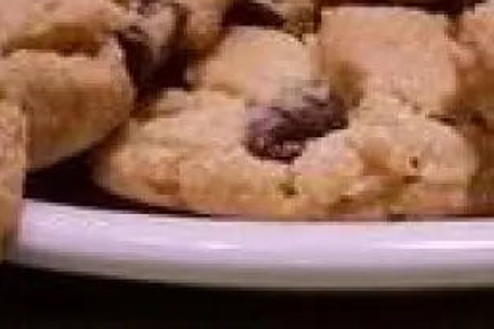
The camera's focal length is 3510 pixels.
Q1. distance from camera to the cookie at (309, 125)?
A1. 0.49 metres

